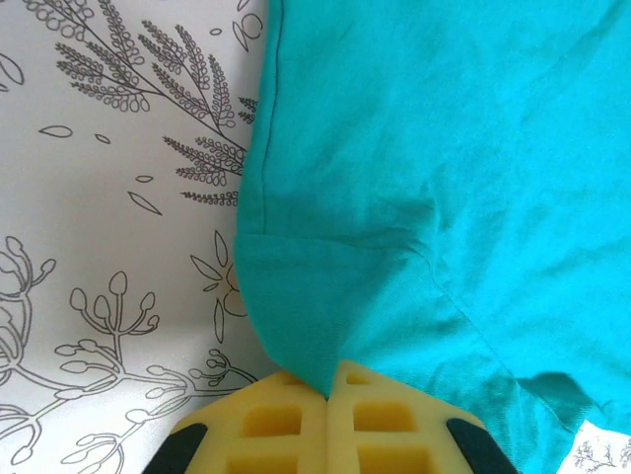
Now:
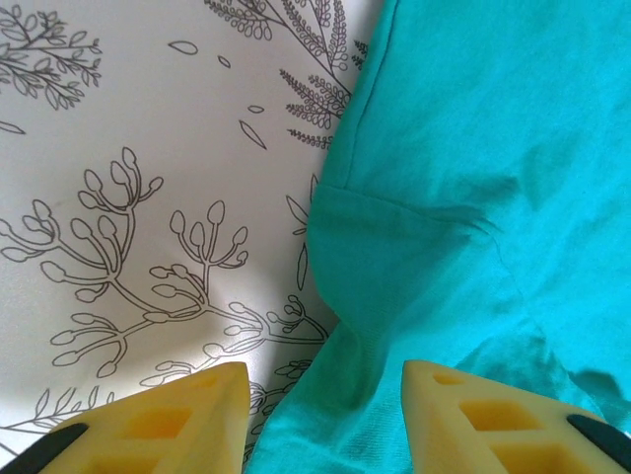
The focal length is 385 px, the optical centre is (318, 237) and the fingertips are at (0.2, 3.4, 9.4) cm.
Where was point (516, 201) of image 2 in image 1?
[436, 220]
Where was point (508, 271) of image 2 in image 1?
[441, 290]
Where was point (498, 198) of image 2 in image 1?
[424, 218]
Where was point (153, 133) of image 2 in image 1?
[37, 218]
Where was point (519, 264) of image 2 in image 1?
[451, 282]
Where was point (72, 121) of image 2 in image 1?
out of view
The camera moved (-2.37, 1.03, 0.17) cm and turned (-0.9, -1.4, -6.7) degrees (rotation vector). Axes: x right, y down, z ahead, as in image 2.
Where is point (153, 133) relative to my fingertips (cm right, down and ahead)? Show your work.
Same point in image 1: (37, 218)
Lens distortion: small
Corrected for the turn = (37, 218) rotated by (0.9, 1.4, 6.7) degrees = (55, 181)
Parallax in x = 55 - 153 = -98 px
Pixels from centre = 55 - 318 = -263 px
Depth = (focal length · move right - pixels from centre · move ahead) / parallax = (385 · (-2.37) - (-263) · 0.17) / (-98) = (-912.45 - (-44.71)) / (-98) = -867.74 / (-98) = 8.9 cm
Right of the camera = (x - centre x) · depth / focal length = (153 - 318) · 8.9 / 385 = -3.8 cm
Down from the camera = (y - centre y) · depth / focal length = (133 - 237) · 8.9 / 385 = -2.4 cm
From the fingertips = (right, down, depth) - fingertips = (-3.8, -2.4, 8.9) - (0.2, 3.4, 9.4) = (-4.0, -5.8, -0.5) cm
Between the fingers? no
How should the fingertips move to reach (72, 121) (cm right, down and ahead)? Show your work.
Same point in image 1: out of view, so can't triangulate
Estimated depth ≈ 8.0 cm
Right of the camera = (x - centre x) · depth / focal length = (72 - 318) · 8.0 / 385 = -5.1 cm
Down from the camera = (y - centre y) · depth / focal length = (121 - 237) · 8.0 / 385 = -2.4 cm
From the fingertips = (right, down, depth) - fingertips = (-5.1, -2.4, 8.0) - (0.2, 3.4, 9.4) = (-5.3, -5.8, -1.4) cm
Between the fingers? no
